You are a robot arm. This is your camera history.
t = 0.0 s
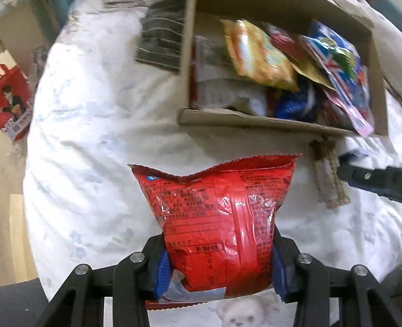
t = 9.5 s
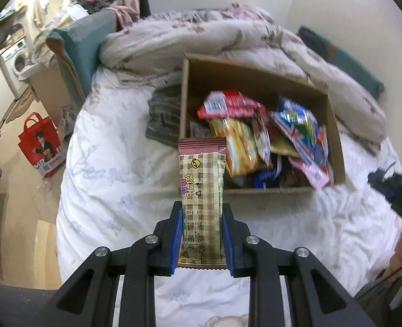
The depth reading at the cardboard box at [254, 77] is 24.1 cm.
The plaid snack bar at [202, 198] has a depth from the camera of 11.5 cm.
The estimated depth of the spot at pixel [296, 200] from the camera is 27.5 cm.
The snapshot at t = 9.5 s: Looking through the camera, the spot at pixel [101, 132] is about 31.2 cm away.
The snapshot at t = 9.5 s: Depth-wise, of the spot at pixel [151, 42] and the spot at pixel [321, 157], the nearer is the spot at pixel [321, 157].
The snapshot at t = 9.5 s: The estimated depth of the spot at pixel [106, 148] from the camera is 29.2 cm.
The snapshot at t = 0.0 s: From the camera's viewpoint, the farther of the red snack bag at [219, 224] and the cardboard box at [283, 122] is the cardboard box.
